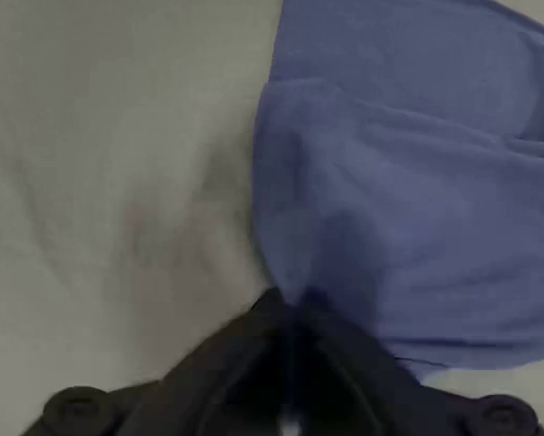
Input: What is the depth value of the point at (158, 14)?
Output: 7.5 inches
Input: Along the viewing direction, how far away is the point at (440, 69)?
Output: 7.2 inches
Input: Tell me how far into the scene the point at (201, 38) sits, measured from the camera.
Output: 7.1 inches
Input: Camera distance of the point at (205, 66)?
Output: 6.8 inches
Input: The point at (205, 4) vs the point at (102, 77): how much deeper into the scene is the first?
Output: 1.1 inches
